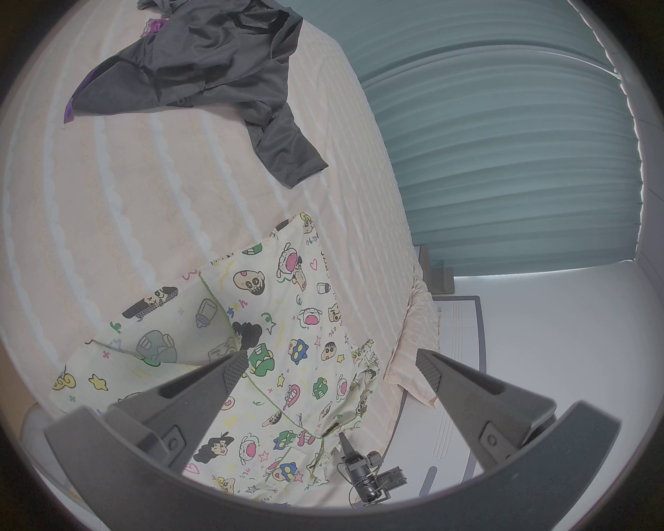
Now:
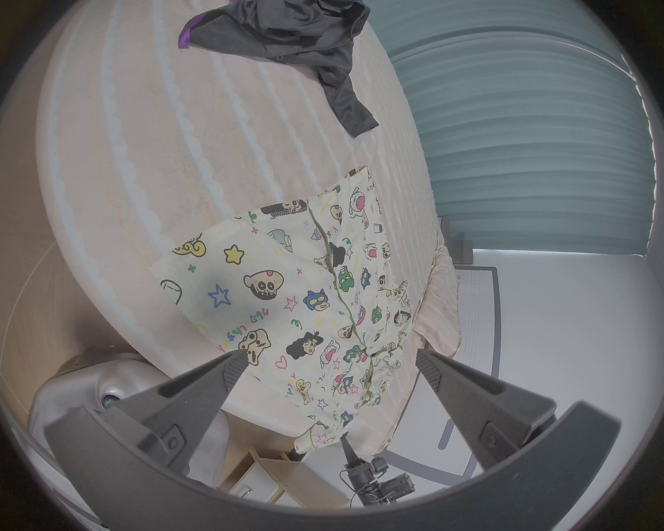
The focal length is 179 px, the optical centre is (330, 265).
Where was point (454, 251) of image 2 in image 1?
[434, 281]
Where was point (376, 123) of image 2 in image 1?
[324, 165]
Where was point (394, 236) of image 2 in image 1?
[351, 293]
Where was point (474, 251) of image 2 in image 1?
[456, 279]
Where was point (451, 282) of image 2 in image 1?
[431, 320]
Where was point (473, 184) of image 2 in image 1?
[452, 211]
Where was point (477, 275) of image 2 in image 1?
[458, 306]
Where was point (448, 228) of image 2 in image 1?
[427, 257]
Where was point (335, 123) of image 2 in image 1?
[261, 174]
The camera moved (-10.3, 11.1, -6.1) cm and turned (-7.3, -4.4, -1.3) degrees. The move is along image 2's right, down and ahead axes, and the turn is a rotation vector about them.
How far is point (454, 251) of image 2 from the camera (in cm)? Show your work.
In image 1: (434, 281)
Lens distortion: too large to triangulate
Depth ≈ 144.8 cm
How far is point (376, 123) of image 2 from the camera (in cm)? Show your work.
In image 1: (324, 165)
Lens distortion: too large to triangulate
Depth ≈ 38.7 cm
